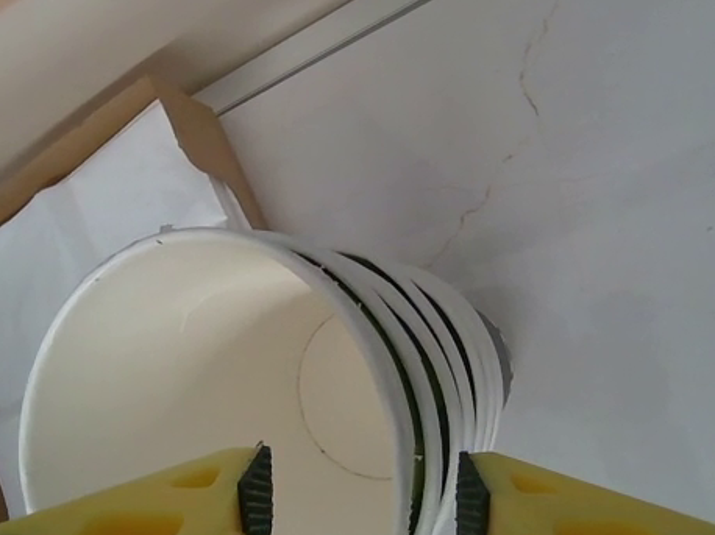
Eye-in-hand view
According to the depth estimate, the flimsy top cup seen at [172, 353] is 16 centimetres from the camera.
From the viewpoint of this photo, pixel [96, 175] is 35 centimetres away.
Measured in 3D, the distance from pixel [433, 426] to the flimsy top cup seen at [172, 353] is 7 centimetres.
